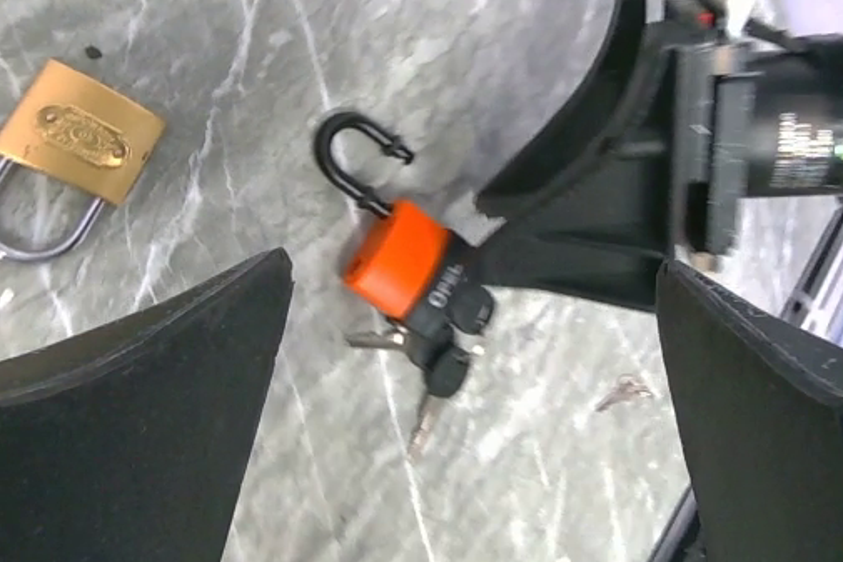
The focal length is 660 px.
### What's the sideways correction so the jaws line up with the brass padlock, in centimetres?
Left by 12.0 cm.

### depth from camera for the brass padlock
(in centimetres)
Around 19.1 cm.

